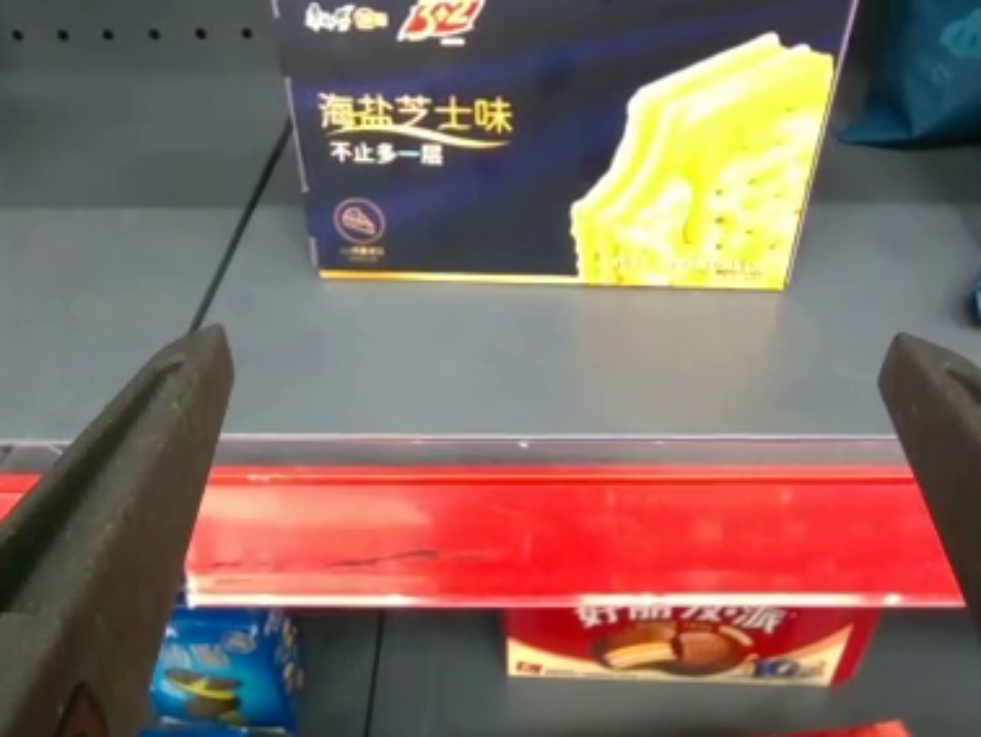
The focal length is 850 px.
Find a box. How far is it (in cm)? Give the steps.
Location: (561, 81)
Endpoints: (292, 103), (827, 110)
Size in the image = √((827 − 292)² + (110 − 103)²) = 535 px
Real size ≈ 18.1 cm
Distance from the camera = focal length × real size / size in the image = 850 × 18.1 / 535 = 28.8 cm
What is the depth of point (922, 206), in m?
0.365
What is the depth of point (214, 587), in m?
0.253
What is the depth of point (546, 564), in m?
0.251
